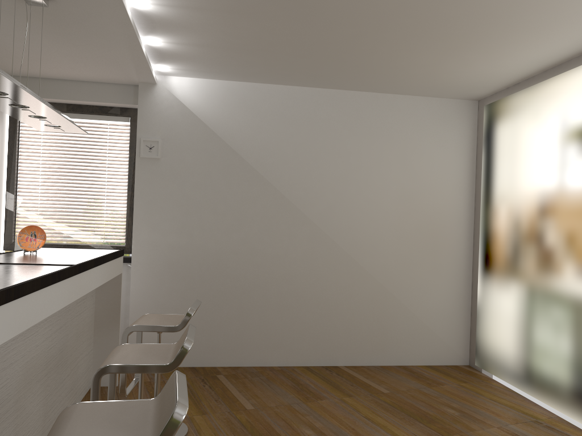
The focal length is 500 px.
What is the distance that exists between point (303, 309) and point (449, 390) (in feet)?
4.94

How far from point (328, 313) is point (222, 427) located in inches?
72.5

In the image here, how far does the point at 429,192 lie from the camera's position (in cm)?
516

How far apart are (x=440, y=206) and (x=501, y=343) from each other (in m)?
1.43

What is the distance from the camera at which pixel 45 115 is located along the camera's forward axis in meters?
2.97

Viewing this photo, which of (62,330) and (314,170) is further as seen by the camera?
(314,170)

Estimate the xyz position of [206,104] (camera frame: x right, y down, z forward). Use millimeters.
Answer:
(-807, -1090, 4821)

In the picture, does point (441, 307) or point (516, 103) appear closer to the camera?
point (516, 103)

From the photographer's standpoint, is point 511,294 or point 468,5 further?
point 511,294

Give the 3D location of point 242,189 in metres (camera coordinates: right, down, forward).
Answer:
(-0.46, -0.28, 4.87)

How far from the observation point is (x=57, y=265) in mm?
2722

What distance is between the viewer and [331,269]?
197 inches

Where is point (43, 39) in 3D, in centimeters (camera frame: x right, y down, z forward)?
(-179, -129, 365)

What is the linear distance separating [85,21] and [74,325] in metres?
2.06

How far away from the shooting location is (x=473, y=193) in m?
5.24

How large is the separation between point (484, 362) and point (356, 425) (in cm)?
197

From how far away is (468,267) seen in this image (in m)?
5.23

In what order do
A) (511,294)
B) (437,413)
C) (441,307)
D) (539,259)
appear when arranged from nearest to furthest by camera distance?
(437,413), (539,259), (511,294), (441,307)

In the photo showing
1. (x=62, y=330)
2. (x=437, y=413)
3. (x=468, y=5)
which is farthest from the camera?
(x=437, y=413)

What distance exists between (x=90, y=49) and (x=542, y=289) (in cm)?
402

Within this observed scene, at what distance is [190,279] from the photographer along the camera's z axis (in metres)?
4.79

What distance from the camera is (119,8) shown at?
120 inches

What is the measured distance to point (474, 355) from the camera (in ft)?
16.8
